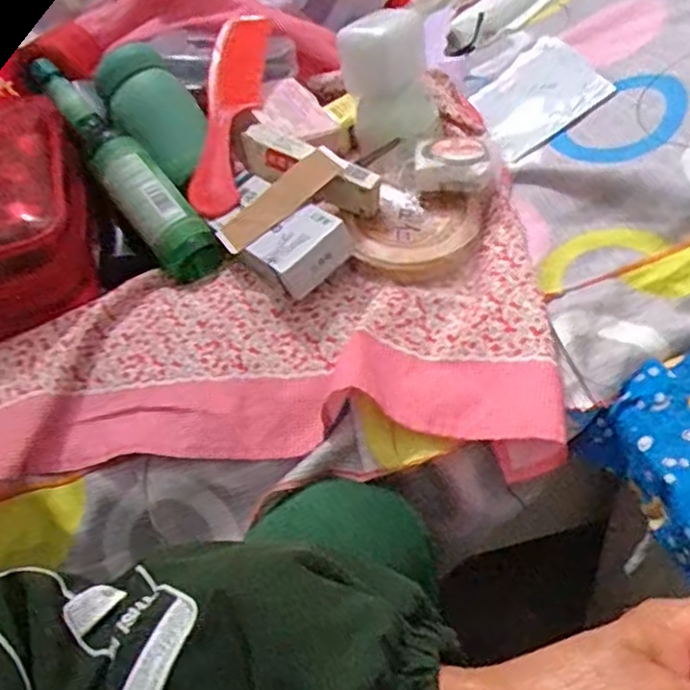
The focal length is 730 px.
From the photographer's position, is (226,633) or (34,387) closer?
(226,633)

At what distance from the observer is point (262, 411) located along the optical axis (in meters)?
0.514

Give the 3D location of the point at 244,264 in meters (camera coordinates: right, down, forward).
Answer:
(-0.080, -0.064, 0.576)

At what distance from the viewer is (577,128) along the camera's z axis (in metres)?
0.640

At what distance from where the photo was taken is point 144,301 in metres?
0.586

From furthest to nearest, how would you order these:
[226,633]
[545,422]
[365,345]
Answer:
1. [365,345]
2. [545,422]
3. [226,633]

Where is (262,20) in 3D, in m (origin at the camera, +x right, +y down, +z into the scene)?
(-0.084, -0.331, 0.743)

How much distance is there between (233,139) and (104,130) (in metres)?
0.116

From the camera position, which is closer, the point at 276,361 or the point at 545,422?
the point at 545,422

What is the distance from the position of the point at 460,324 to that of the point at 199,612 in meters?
0.297

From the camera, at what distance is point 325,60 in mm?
721

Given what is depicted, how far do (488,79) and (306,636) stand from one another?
2.099ft

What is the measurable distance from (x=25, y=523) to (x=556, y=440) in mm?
359

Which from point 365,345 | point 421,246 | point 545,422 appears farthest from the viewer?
point 421,246

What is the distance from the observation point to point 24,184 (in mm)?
630

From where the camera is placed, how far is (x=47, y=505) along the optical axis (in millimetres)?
496

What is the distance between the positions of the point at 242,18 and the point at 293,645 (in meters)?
0.639

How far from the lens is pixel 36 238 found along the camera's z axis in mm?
559

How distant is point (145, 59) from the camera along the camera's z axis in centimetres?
65.8

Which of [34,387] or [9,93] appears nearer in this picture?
[34,387]

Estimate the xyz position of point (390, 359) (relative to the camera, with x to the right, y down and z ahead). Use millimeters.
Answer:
(32, 10, 513)

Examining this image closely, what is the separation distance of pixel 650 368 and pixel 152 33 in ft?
2.280

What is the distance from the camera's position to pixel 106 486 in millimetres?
499
